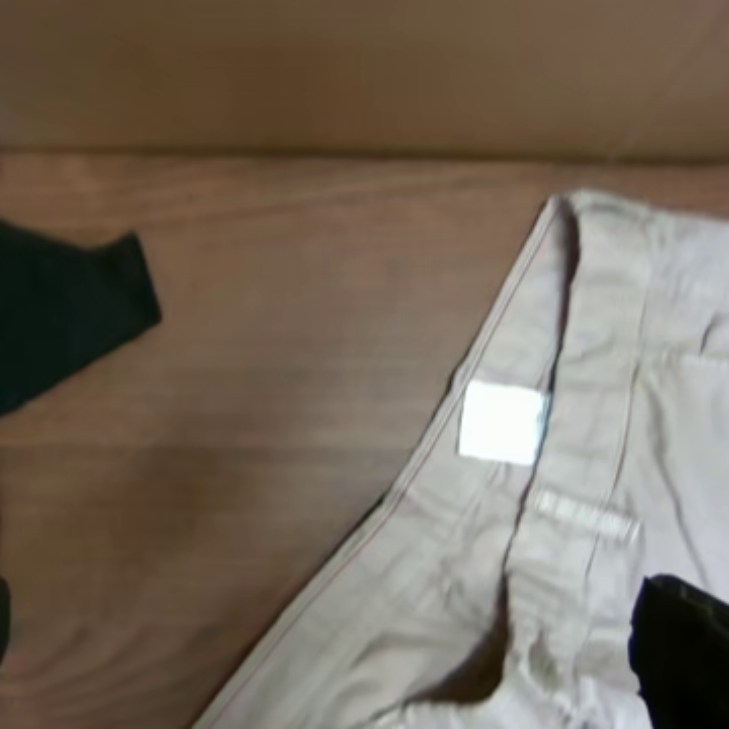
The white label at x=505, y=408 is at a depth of 35 centimetres.
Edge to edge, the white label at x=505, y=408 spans 4 centimetres.
